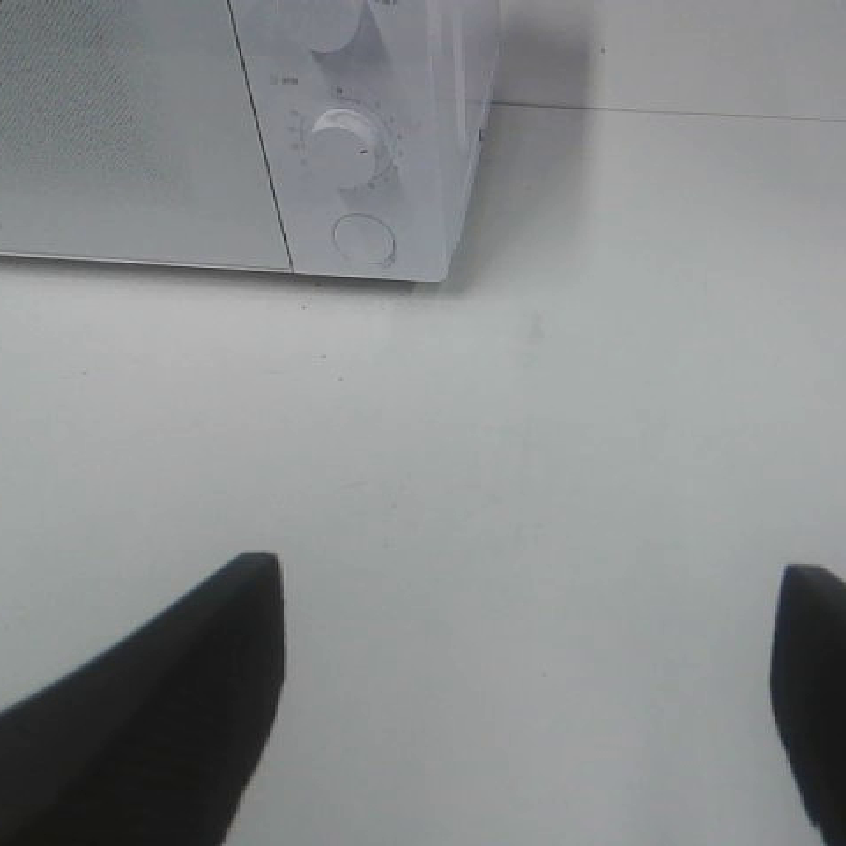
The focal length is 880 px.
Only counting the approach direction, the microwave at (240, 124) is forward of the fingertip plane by 37 cm.
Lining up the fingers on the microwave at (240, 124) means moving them 14 cm left and 4 cm up.
